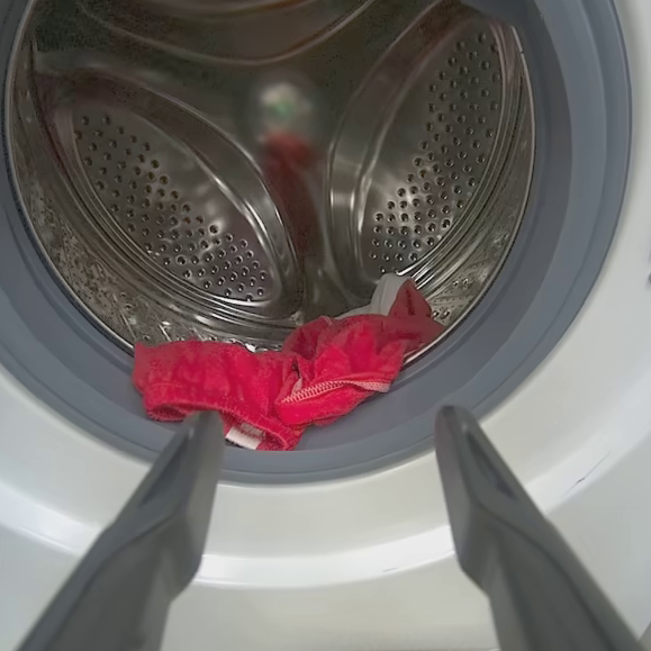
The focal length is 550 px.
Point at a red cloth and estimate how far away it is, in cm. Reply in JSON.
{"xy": [279, 390], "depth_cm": 35.8}
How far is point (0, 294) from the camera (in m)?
0.27
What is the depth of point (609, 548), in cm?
36.3
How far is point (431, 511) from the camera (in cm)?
35.9
